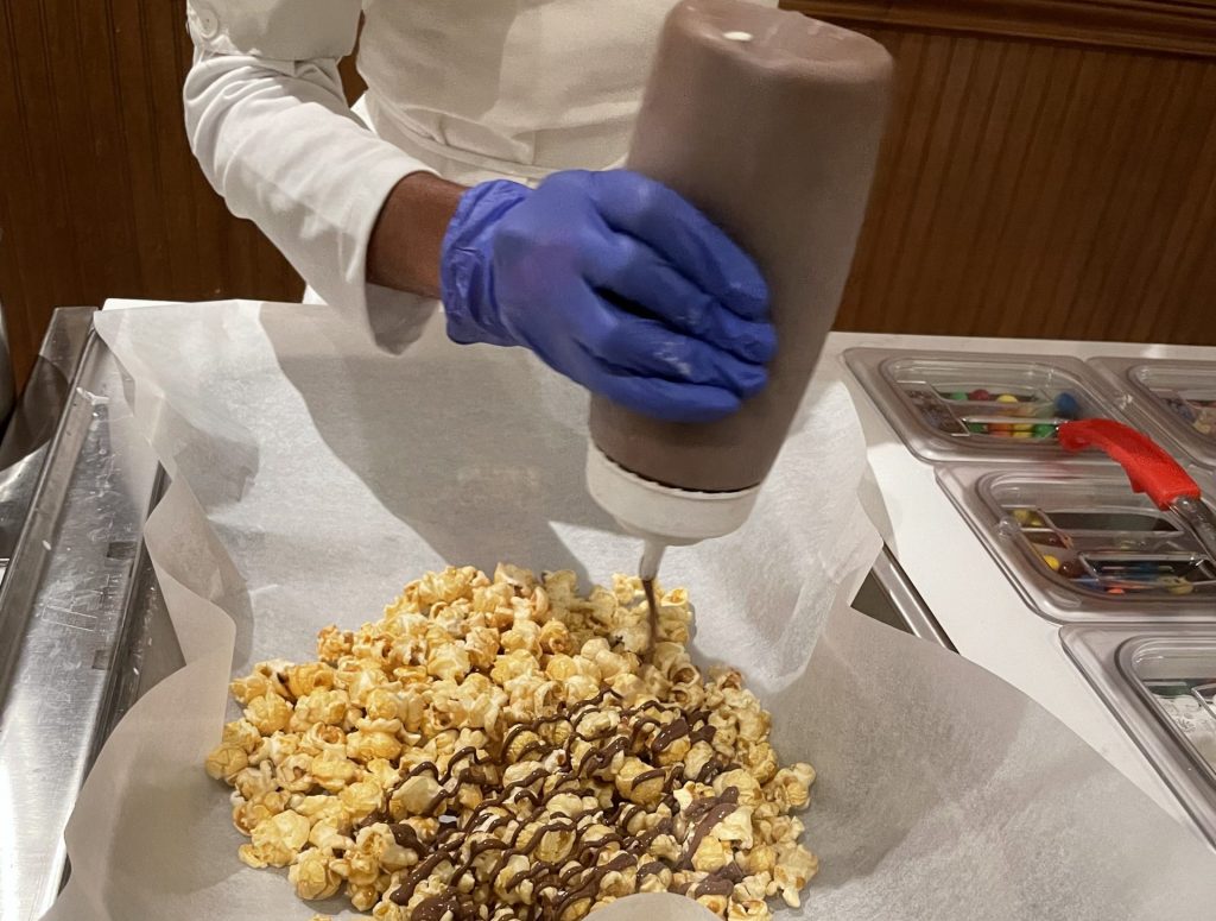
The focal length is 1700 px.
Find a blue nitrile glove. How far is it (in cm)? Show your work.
Pixel: (610, 290)
Edges: (450, 224), (771, 355)
Apparent span = √((771 - 450)² + (355 - 224)²) = 347 px
Physical span ≈ 15.4 cm
Distance = focal length · physical span / apparent span = 1700 · 15.4 / 347 = 75.4 cm
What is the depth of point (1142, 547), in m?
1.019
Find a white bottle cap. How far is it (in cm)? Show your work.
Pixel: (664, 504)
Edges: (588, 484), (742, 523)
Apparent span = √((742 - 588)² + (523 - 484)²) = 159 px
Physical span ≈ 7.4 cm
Distance = focal length · physical span / apparent span = 1700 · 7.4 / 159 = 79.1 cm
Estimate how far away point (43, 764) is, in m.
0.800
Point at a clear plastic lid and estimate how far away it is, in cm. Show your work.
Pixel: (979, 401)
Edges: (862, 384), (1120, 417)
Apparent span = √((1120 - 862)² + (417 - 384)²) = 260 px
Physical span ≈ 17.4 cm
Distance = focal length · physical span / apparent span = 1700 · 17.4 / 260 = 113.8 cm
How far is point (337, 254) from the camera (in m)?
0.929
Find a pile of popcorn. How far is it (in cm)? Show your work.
Pixel: (513, 761)
Edges: (226, 740), (810, 780)
Apparent span = √((810 - 226)² + (780 - 740)²) = 585 px
Physical span ≈ 31.7 cm
Distance = focal length · physical span / apparent span = 1700 · 31.7 / 585 = 92.1 cm
